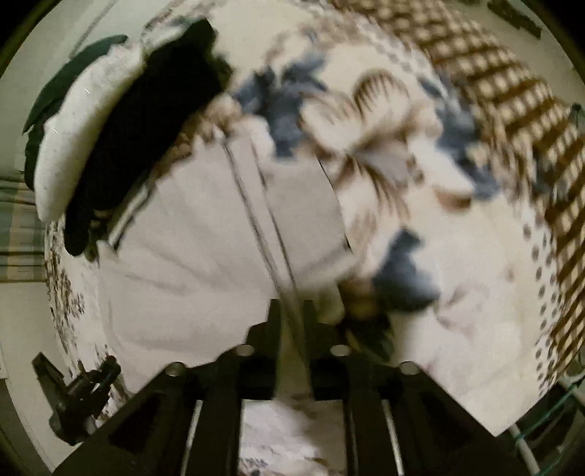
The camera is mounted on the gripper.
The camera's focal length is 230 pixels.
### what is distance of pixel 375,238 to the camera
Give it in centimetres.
16.3

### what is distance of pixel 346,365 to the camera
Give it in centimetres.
6.5

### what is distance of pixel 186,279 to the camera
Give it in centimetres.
23.3

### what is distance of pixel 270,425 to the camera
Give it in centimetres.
19.2

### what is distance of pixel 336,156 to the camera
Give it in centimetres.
17.5

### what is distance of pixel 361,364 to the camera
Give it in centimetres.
6.5

